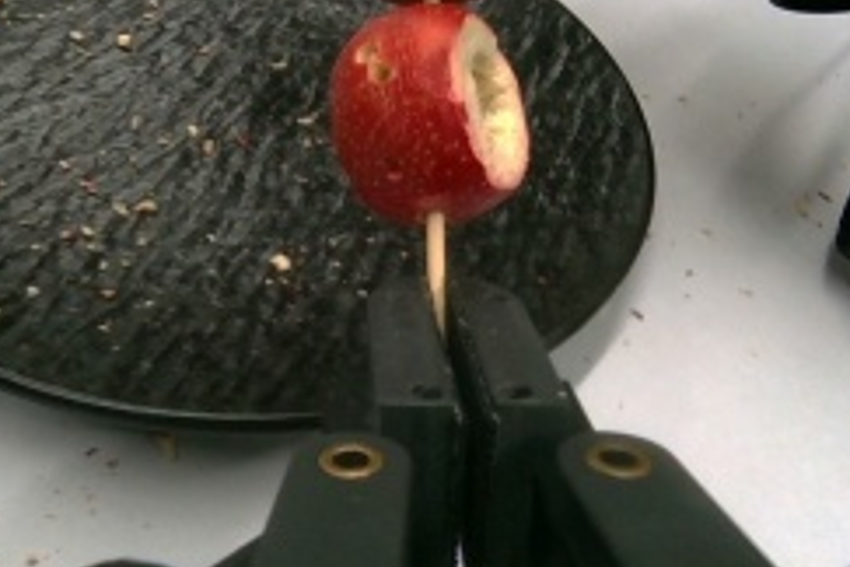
<question>Is the fruit located at (425, 96)'s width under 5 centimetres?
a) No b) Yes</question>
<answer>b)</answer>
<question>Give me the range from the camera to the skewer stick located at (435, 253).
a) 27 centimetres b) 10 centimetres c) 17 centimetres</question>
<answer>b)</answer>
<question>Which is farther from the spot the photo was taken from, the round black textured plate located at (71, 201) or the fruit located at (425, 96)?
a) the fruit b) the round black textured plate</question>
<answer>b)</answer>
<question>how far between the fruit located at (425, 96) and the skewer stick located at (435, 253)
a) 2 centimetres b) 5 centimetres c) 1 centimetre</question>
<answer>a)</answer>
